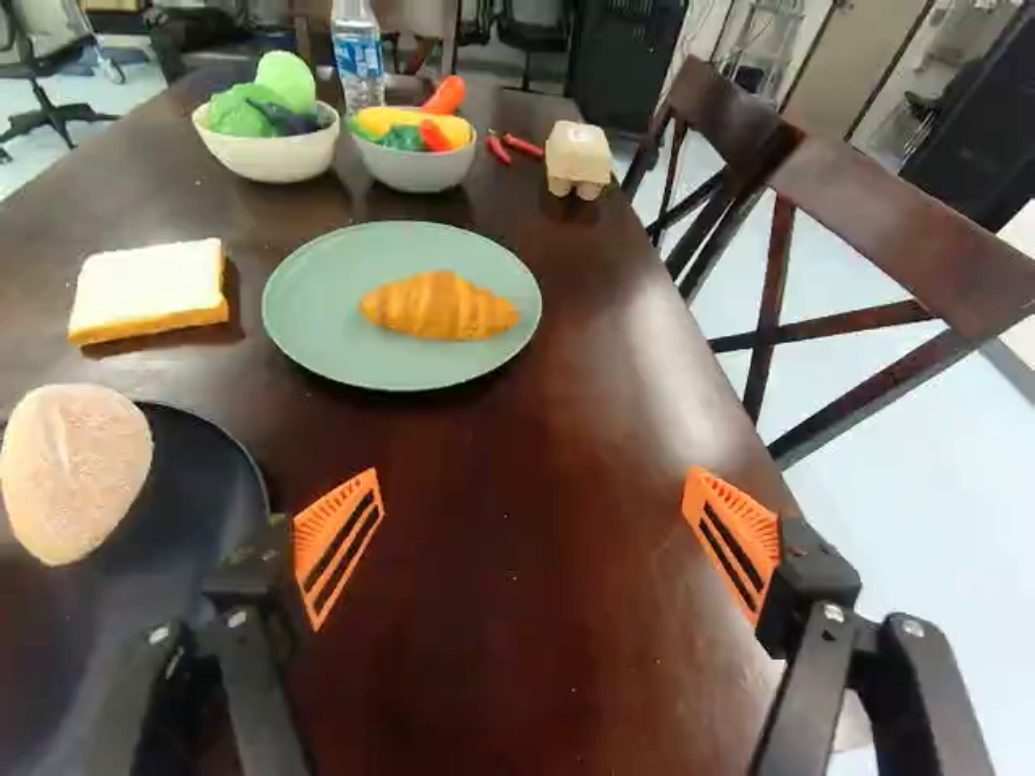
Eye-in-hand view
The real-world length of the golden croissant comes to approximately 13.8 cm.
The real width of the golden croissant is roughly 5.9 cm.
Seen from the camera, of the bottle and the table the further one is the bottle.
